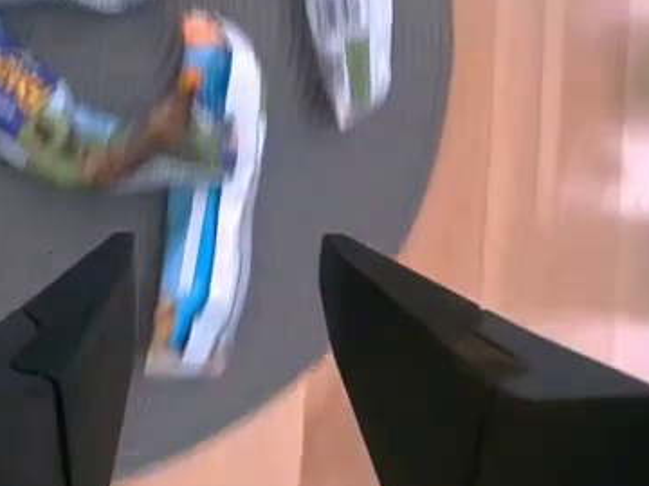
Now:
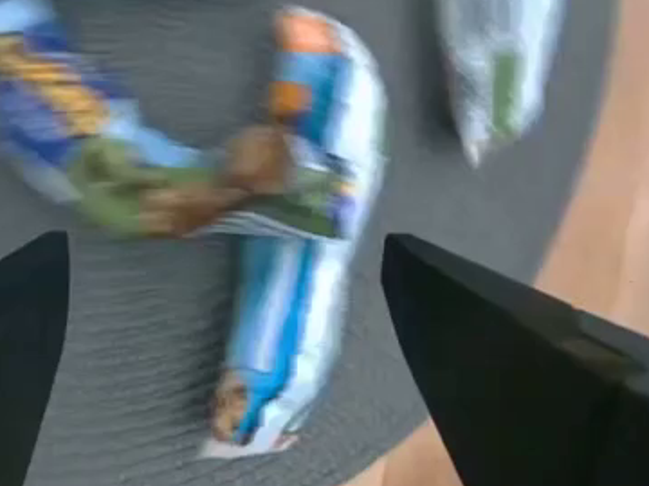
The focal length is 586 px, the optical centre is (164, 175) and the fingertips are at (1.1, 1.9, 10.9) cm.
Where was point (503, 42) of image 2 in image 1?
[351, 30]
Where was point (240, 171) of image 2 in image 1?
[155, 132]
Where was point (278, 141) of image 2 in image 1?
[183, 109]
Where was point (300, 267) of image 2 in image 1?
[210, 206]
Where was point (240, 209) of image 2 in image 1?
[157, 159]
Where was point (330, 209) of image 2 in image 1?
[226, 155]
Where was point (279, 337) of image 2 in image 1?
[195, 263]
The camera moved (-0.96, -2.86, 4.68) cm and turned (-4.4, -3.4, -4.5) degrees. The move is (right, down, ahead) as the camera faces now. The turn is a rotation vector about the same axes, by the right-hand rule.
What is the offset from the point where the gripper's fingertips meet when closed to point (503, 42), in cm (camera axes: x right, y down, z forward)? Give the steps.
In image 1: (351, 30)
Lens distortion: small
Without the rotation = (351, 30) rotated by (4.4, 3.4, 4.5) degrees = (408, -5)
Shift in x = 408 - 503 = -95 px
Pixels from centre = 408 - 164 = 244 px
Depth = (focal length * move right - pixels from centre * move ahead) / shift = (586 * (-0.96) - 244 * 4.68) / (-95) = (-562.56 - 1141.92) / (-95) = -1704.48 / (-95) = 17.9 cm
Right of the camera = (x - centre x) * depth / focal length = (503 - 164) * 17.9 / 586 = 10.4 cm
Down from the camera = (y - centre y) * depth / focal length = (42 - 175) * 17.9 / 586 = -4.1 cm
From the fingertips = (right, down, depth) - fingertips = (10.4, -4.1, 17.9) - (1.1, 1.9, 10.9) = (9.3, -6.0, 7.0) cm
If I closed now, would that point be between the fingertips? no
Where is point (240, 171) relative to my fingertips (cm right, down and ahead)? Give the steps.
In image 1: (155, 132)
Lens distortion: small
Without the rotation = (155, 132) rotated by (4.4, 3.4, 4.5) degrees = (195, 87)
Shift in y = 87 - 171 = -84 px
Pixels from centre = 87 - 175 = -88 px
Depth = (focal length * move down - pixels from centre * move ahead) / shift = (586 * (-2.86) - (-88) * 4.68) / (-84) = (-1675.96 - (-411.84)) / (-84) = -1264.12 / (-84) = 15.0 cm
Right of the camera = (x - centre x) * depth / focal length = (240 - 164) * 15.0 / 586 = 1.9 cm
Down from the camera = (y - centre y) * depth / focal length = (171 - 175) * 15.0 / 586 = -0.1 cm
From the fingertips = (right, down, depth) - fingertips = (1.9, -0.1, 15.0) - (1.1, 1.9, 10.9) = (0.8, -2.0, 4.1) cm
If I closed now, would that point be between the fingertips? no
